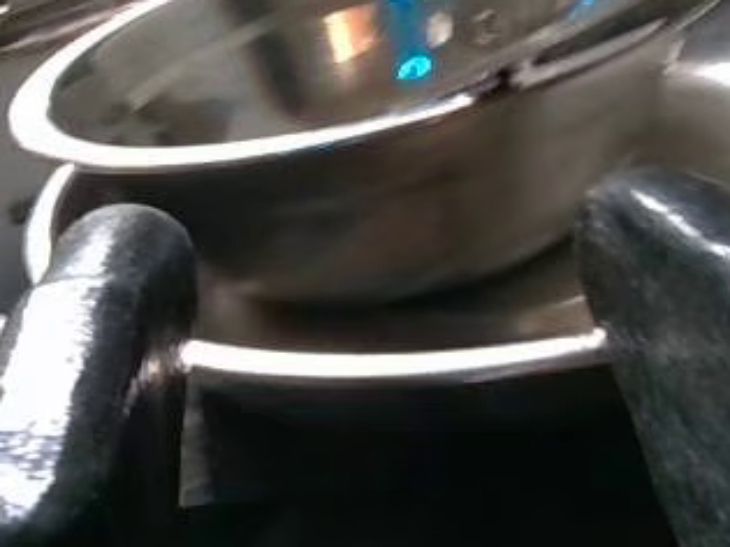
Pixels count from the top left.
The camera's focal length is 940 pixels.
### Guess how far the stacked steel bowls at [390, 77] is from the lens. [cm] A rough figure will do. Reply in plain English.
The stacked steel bowls at [390, 77] lies at roughly 22cm from the camera.

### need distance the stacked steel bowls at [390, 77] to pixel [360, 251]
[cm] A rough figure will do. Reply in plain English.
The straight-line distance between the stacked steel bowls at [390, 77] and pixel [360, 251] is 7cm.

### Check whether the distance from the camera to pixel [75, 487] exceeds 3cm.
yes

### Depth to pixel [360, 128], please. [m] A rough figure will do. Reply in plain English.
Pixel [360, 128] is at a depth of 0.14m.

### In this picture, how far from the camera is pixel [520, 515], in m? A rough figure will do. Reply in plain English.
Measured from the camera, pixel [520, 515] is 0.13m away.

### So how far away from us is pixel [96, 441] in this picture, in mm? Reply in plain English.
The depth of pixel [96, 441] is 60mm.

